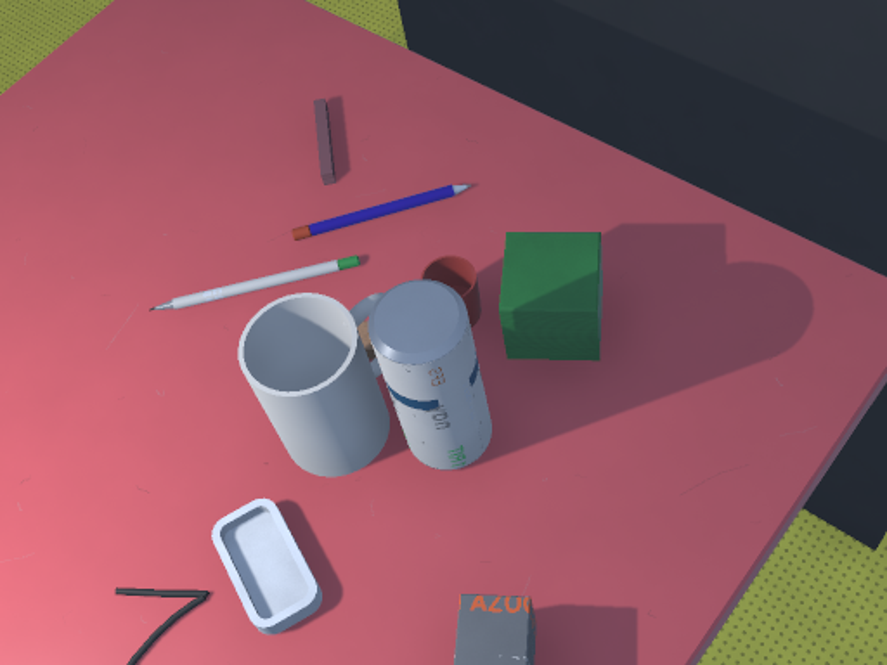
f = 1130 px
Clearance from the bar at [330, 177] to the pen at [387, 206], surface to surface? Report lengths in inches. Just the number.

1.4

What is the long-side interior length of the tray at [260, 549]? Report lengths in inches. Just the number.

2.6

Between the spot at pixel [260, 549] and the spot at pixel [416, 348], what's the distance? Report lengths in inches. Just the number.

7.1

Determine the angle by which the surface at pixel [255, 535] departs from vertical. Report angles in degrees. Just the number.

90

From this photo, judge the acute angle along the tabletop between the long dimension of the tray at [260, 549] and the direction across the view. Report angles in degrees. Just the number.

61

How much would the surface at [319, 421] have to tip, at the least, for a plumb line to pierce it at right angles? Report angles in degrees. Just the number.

90

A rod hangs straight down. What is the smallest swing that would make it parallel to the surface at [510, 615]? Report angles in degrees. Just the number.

90

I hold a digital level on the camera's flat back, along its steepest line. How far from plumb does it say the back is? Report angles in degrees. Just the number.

57

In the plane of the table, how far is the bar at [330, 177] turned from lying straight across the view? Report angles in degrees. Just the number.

82

